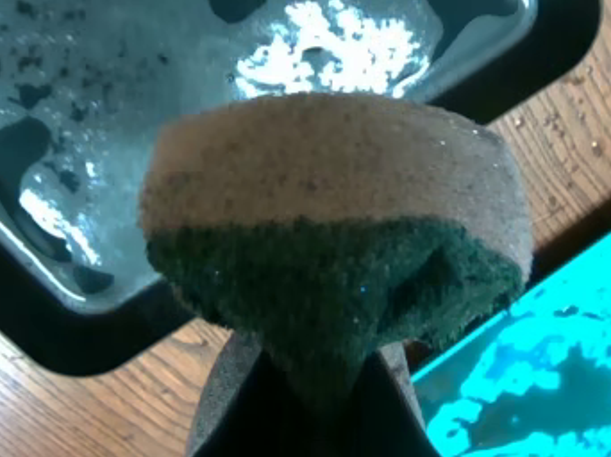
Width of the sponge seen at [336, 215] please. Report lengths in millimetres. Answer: 54
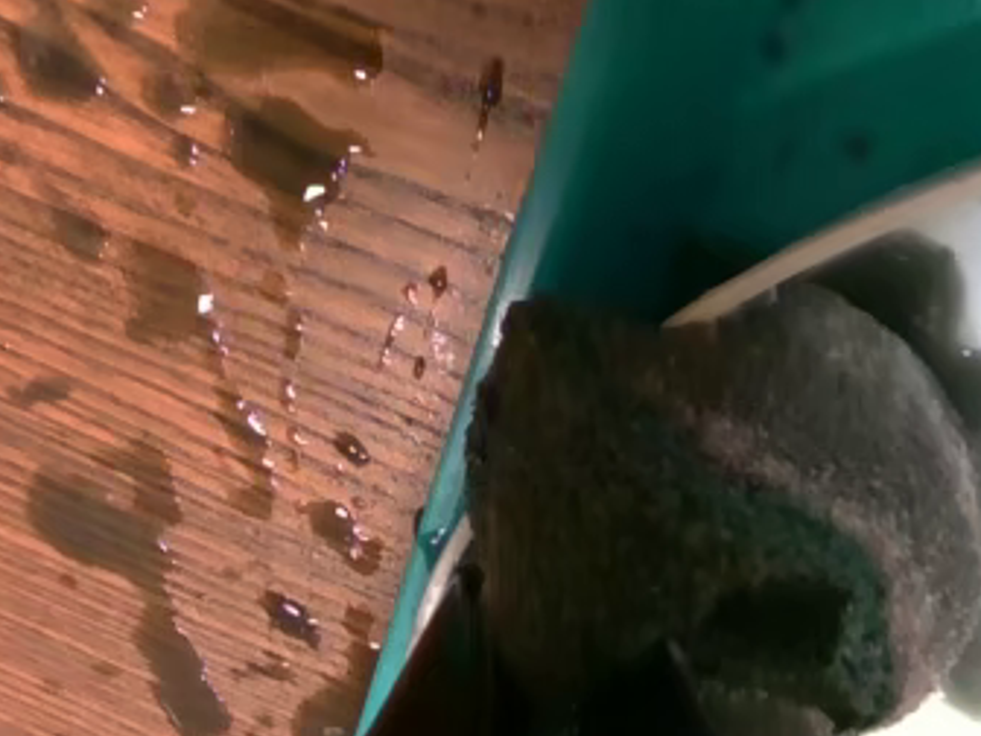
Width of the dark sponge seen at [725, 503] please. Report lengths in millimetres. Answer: 29
